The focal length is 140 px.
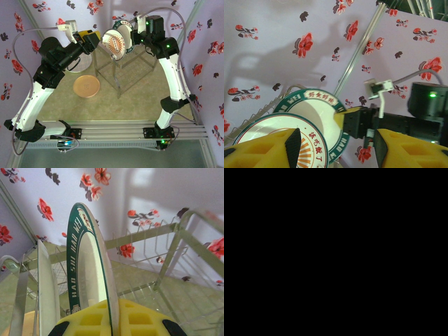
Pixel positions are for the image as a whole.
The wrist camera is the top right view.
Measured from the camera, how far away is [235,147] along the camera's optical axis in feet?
0.211

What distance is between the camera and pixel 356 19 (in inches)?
29.09

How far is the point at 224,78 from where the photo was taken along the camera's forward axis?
0.473m

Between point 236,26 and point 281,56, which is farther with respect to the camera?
point 281,56

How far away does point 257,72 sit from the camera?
1.766 ft

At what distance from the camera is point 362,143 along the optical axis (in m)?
0.818

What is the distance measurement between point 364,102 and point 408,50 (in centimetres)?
37.3

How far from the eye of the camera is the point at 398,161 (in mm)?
59

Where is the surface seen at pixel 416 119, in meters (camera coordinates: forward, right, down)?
(0.259, 0.153, 0.068)

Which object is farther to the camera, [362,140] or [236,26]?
[362,140]

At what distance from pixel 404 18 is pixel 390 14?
0.092m

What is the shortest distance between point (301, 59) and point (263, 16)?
0.232m

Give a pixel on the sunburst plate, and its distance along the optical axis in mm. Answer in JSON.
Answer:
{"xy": [311, 143], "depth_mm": 277}

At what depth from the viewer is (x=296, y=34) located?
565 mm

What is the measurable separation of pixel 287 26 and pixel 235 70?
249mm

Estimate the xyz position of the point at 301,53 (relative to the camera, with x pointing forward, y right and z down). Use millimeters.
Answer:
(630, -156, -138)

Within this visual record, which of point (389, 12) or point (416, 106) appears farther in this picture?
point (389, 12)

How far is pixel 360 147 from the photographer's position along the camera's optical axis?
826 millimetres
